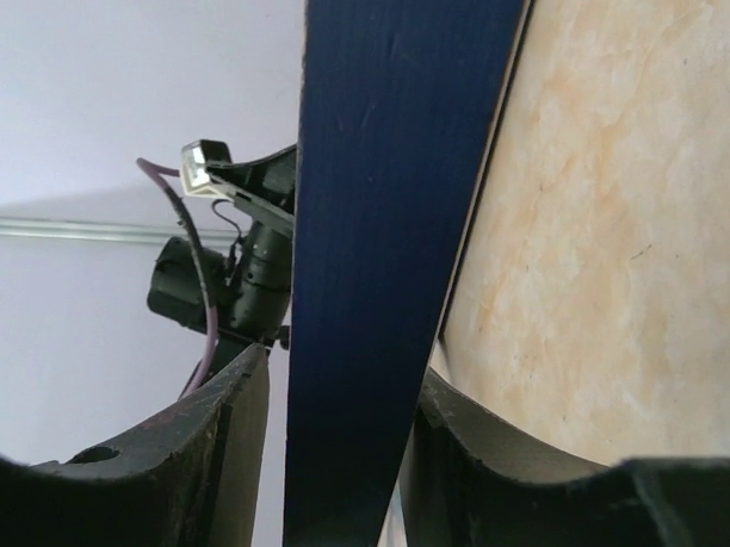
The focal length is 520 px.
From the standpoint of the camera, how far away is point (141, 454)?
69 mm

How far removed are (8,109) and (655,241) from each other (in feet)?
2.439

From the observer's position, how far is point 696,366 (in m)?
0.171

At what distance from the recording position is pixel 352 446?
0.090 metres

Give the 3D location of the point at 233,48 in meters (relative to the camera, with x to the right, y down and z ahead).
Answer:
(-0.137, -0.233, 0.530)

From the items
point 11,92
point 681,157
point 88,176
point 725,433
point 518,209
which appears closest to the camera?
point 725,433

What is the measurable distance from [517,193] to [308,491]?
273mm

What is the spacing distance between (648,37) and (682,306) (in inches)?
4.24

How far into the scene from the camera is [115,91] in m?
0.604

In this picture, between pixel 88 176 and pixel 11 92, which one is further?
pixel 88 176

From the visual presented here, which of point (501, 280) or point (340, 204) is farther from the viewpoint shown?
point (501, 280)

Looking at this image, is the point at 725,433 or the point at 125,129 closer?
the point at 725,433

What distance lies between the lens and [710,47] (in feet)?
0.572

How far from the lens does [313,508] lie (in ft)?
0.322

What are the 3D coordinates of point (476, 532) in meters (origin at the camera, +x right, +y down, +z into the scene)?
(0.013, 0.030, 0.061)

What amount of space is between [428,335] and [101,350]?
97.9 cm

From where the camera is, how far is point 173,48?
1.746 feet

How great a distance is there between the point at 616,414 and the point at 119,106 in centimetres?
64.2

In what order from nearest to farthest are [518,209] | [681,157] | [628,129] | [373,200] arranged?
[373,200] < [681,157] < [628,129] < [518,209]

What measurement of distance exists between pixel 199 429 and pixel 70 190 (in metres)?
0.904

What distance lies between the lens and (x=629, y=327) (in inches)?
8.18

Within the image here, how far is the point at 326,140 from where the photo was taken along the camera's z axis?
0.203 feet

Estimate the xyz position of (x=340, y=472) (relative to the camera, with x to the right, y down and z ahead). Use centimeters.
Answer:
(-0.5, 3.6, 9.3)
